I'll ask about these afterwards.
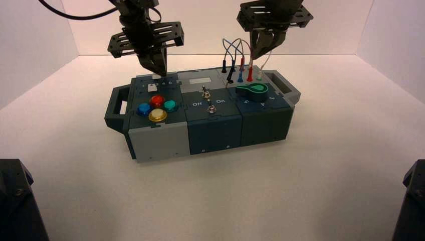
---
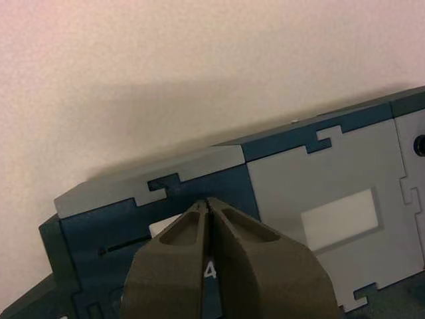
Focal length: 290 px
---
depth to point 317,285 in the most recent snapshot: 7.2 centimetres
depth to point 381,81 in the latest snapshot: 28.7 centimetres
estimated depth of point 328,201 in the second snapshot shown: 17.4 centimetres
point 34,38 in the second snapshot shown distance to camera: 20.4 centimetres
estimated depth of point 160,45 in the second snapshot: 23.0 centimetres
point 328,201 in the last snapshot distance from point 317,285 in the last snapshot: 11.0 centimetres
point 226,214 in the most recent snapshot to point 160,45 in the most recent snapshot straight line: 16.9 centimetres
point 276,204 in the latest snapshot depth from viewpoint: 16.5 centimetres
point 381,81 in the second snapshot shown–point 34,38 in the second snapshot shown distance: 30.6 centimetres
